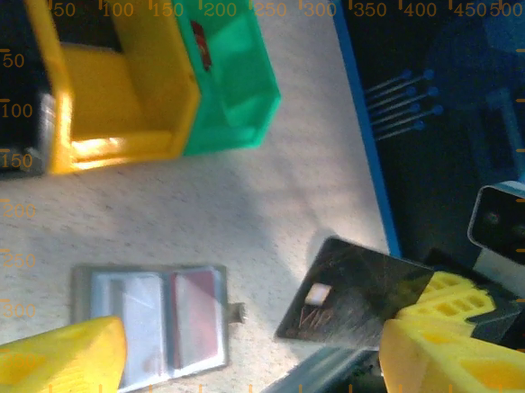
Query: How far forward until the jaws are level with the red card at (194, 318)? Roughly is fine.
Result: approximately 0.18 m
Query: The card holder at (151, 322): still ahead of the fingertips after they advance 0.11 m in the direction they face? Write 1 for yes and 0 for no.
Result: 1
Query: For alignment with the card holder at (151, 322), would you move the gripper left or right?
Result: left
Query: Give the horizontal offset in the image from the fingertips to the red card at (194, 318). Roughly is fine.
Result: left: 0.05 m
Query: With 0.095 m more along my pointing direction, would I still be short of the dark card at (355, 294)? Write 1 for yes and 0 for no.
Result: 0
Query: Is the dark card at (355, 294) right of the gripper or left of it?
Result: right
